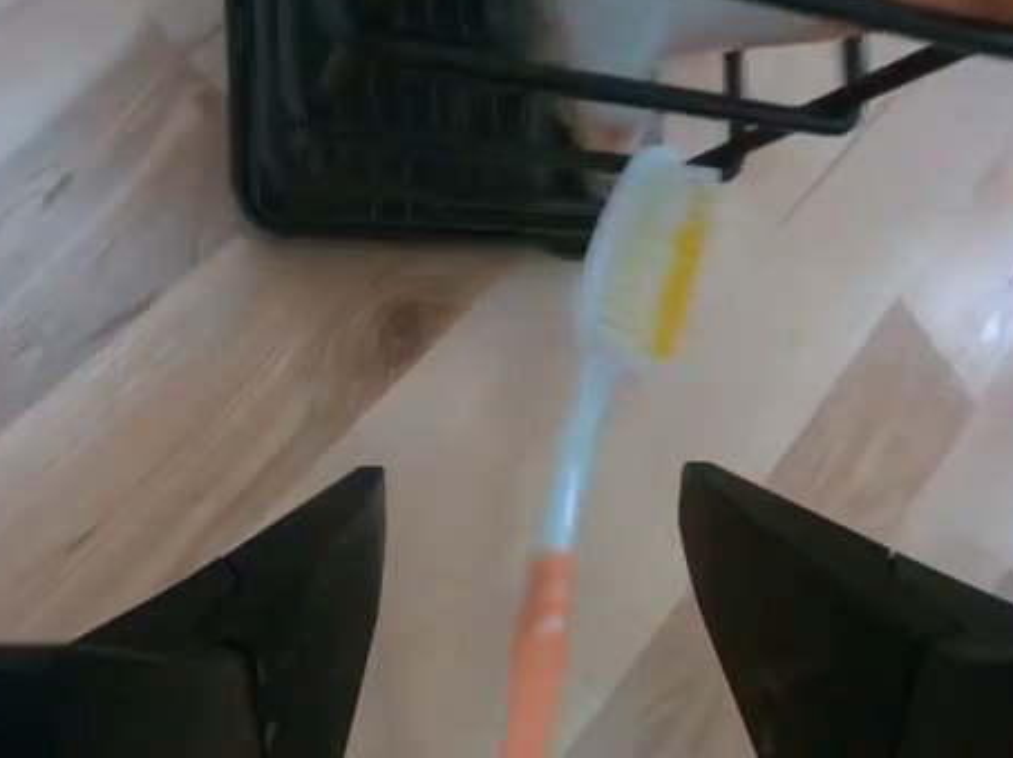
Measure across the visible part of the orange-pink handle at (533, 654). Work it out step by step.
Real span: about 1.3 cm
Opposite edges: (512, 652), (566, 658)
Span in the image = sqrt((566 - 512)^2 + (658 - 652)^2) = 54 px
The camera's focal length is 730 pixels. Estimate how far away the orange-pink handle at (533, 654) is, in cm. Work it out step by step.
Depth = focal length * real span / span in the image = 730 * 1.3 / 54 = 17.6 cm
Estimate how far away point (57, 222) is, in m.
0.131
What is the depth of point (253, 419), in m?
0.142
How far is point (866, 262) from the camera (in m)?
0.209
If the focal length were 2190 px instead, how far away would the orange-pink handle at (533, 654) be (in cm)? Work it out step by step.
Depth = focal length * real span / span in the image = 2190 * 1.3 / 54 = 52.7 cm
